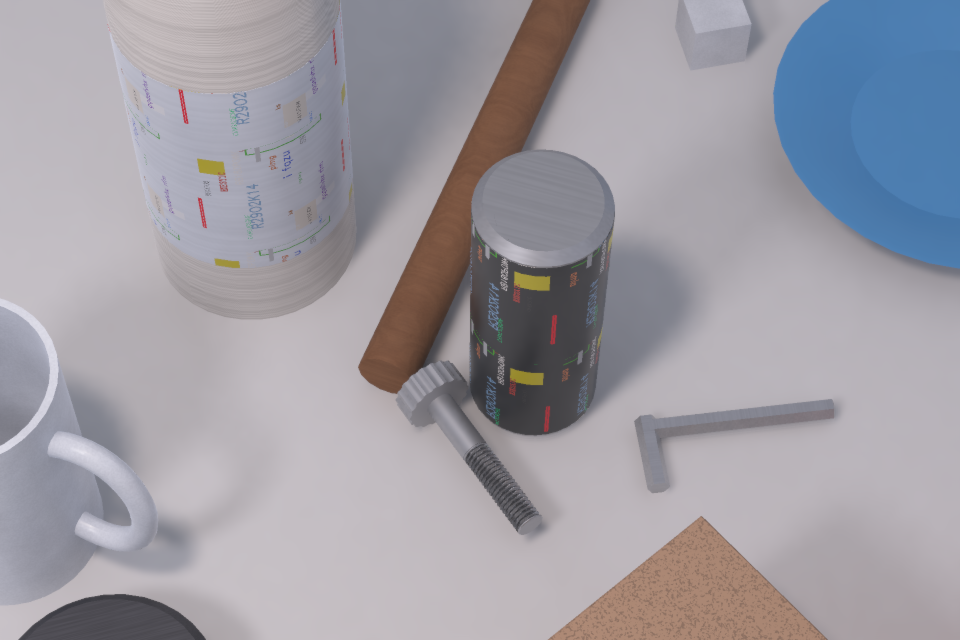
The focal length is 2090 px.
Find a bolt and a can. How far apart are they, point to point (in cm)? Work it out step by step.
Bolt: at (442, 407), depth ≈ 85.3 cm
Can: at (538, 289), depth ≈ 77.1 cm
Offset across the image ≈ 6.0 cm
Depth offset = 85.3 - 77.1 = 8.2 cm
Distance = √(offset across the image² + depth offset²) = √(6.0² + 8.2²) = 10.2 cm
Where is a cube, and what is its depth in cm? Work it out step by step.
Pixel: (713, 32)
Edges: (678, 35), (749, 35)
Span in pixels = 749 - 678 = 71 px
Physical span ≈ 3.4 cm
Distance = focal length × physical span / span in pixels = 2090 × 3.4 / 71 = 100.1 cm
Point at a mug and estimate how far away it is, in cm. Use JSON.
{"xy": [49, 475], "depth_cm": 76.7}
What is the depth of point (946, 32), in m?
0.978
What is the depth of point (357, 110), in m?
0.959
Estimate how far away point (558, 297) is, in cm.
77.6
